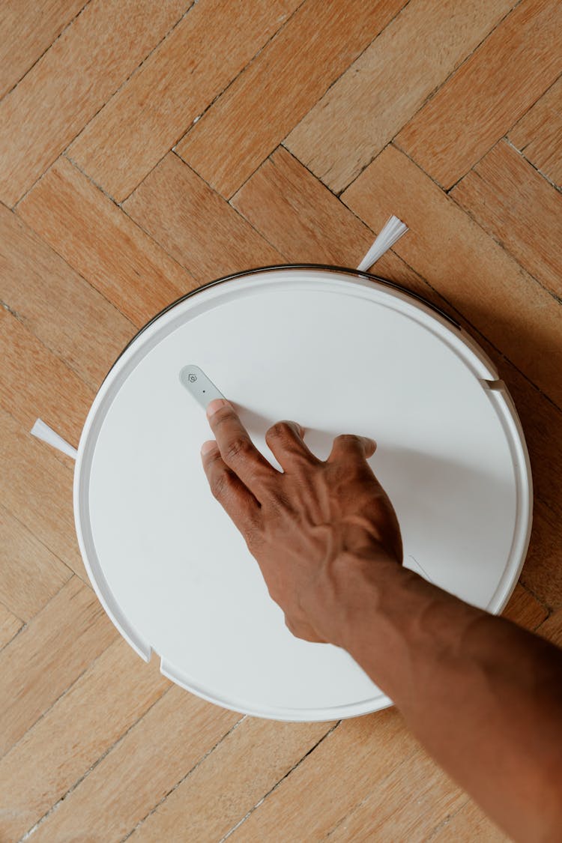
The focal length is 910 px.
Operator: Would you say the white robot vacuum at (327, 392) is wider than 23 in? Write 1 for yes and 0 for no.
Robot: 0
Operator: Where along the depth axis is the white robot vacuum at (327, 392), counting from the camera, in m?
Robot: 0.679 m
